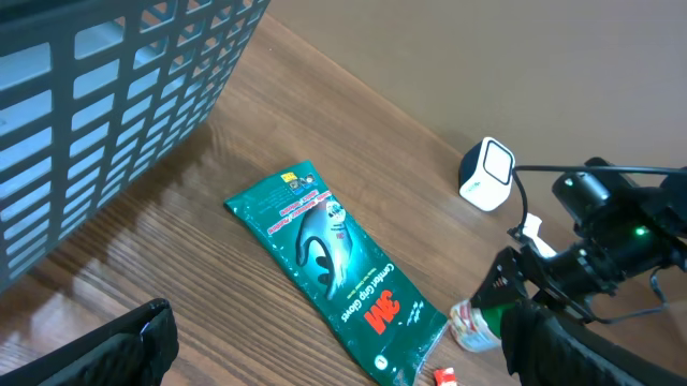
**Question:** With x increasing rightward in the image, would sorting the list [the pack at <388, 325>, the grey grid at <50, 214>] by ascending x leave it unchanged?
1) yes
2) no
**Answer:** 2

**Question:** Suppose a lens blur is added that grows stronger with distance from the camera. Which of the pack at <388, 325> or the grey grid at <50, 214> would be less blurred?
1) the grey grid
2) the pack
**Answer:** 1

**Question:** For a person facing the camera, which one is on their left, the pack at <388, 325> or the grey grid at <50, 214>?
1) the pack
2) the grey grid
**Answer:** 1

